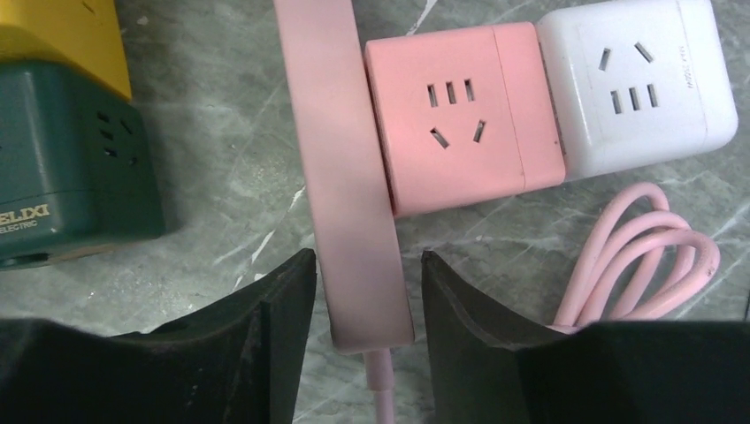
Query: Is the white plug at (633,56) lost if only the right half of the frame is kept?
Result: No
Query: From the wrist camera's view, on which side of the gripper, left or right, could another object sit without sharing the white plug at (633,56)'s side?
Result: Left
Query: To tow the dark green box at (79,193) closer to the centre of the photo, which side of it should the rope be tied to, left or right?
Result: Right
Query: Suppose the dark green box at (79,193) and a cup placed at the exact middle of the image trade positions. Which way does the dark green box at (79,193) travel, right or left?
Result: Right
